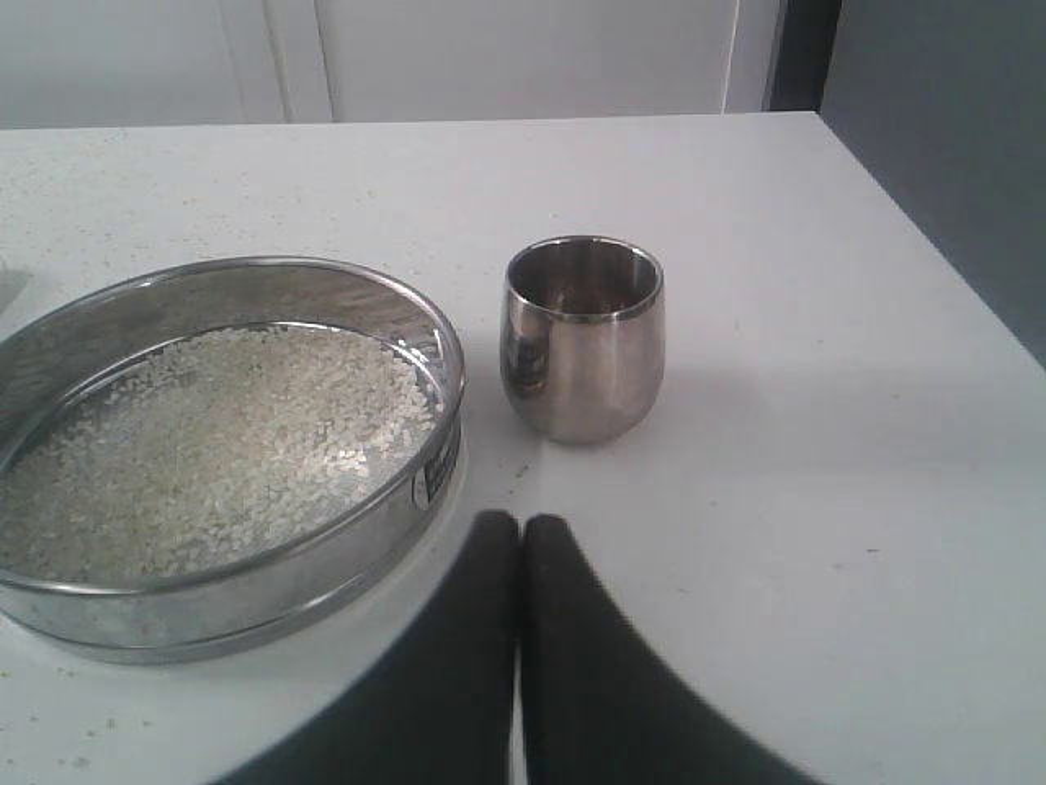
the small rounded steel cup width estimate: 0.071 m
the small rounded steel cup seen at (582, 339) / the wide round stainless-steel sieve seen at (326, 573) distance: 0.130 m
